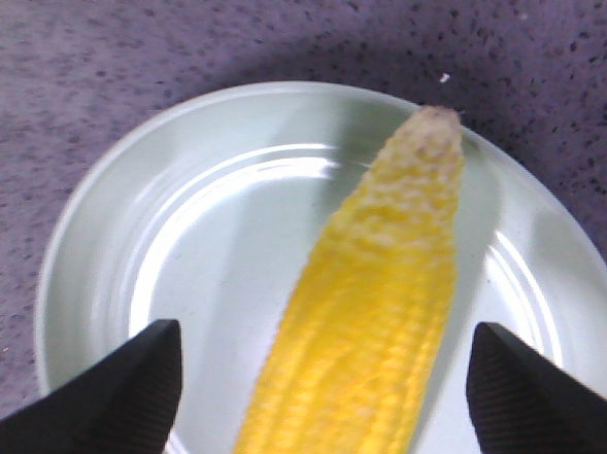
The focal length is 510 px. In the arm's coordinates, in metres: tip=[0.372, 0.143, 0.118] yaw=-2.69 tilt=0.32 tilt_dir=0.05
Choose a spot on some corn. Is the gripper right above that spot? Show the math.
Corn: pixel (370, 319)
Spot straight below the gripper: (332, 353)
Error right in the picture ~ 0.008 m
Error up in the picture ~ 0.008 m
Picture right, in the arm's axes = (cos(yaw), sin(yaw)) = (cos(-2.69), sin(-2.69)) = (-0.900, -0.436)
Picture up, in the arm's axes = (-sin(yaw), cos(yaw)) = (0.436, -0.900)
Move = error right * picture right + error up * picture up = 0.008 * (-0.900, -0.436) + 0.008 * (0.436, -0.900) = (-0.004, -0.011) m
Target = tip + move = (0.372, 0.143) + (-0.004, -0.011) = (0.368, 0.132) m
Length of the move = sqrt((-0.004)**2 + (-0.011)**2) = 0.012 m
Lined up (within 0.02 m)? 0.012 < 0.02, so yes
